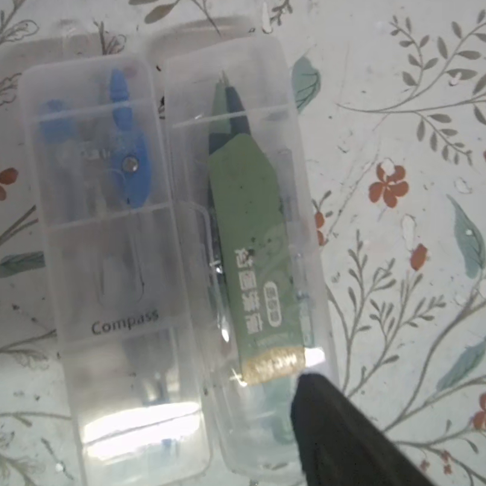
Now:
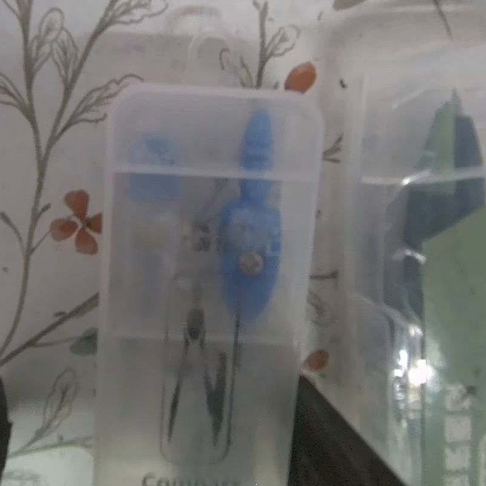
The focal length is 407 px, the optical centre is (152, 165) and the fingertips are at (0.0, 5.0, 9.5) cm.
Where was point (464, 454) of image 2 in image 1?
[254, 298]
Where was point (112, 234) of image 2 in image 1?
[36, 163]
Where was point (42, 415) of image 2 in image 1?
out of view
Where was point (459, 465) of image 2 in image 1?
[252, 306]
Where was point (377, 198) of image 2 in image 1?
[184, 136]
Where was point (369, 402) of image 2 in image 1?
[194, 272]
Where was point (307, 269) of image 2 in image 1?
[163, 168]
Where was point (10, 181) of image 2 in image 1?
out of view
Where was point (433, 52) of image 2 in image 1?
[208, 45]
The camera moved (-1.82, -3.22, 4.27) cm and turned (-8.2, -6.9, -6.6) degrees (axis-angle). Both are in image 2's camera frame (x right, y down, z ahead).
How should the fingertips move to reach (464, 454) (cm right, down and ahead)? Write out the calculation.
Match in image 1: (254, 298)
Lens distortion: small
Without the rotation = (254, 298) rotated by (8.2, 6.9, 6.6) degrees = (290, 253)
Parallax in y = 253 - 454 = -201 px
Pixels from centre = 253 - 165 = 88 px
Depth = (focal length * move down - pixels from centre * move ahead) / parallax = (407 * (-3.22) - 88 * 4.27) / (-201) = (-1310.54 - 375.76) / (-201) = -1686.3 / (-201) = 8.4 cm
Right of the camera ~ 6.5 cm
Down from the camera ~ 5.6 cm
Offset = (right, down, depth) - fingertips = (6.5, 5.6, 8.4) - (0.0, 5.0, 9.5) = (6.5, 0.6, -1.1) cm
Would the fingertips close on that exact spot? no
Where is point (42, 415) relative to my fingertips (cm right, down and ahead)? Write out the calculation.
Match in image 1: out of view, so can't triangulate
Estimated depth ~ 9.4 cm
Right of the camera ~ -2.5 cm
Down from the camera ~ 5.5 cm
Offset = (right, down, depth) - fingertips = (-2.5, 5.5, 9.4) - (0.0, 5.0, 9.5) = (-2.5, 0.5, -0.1) cm
Would the fingertips close on that exact spot? maybe
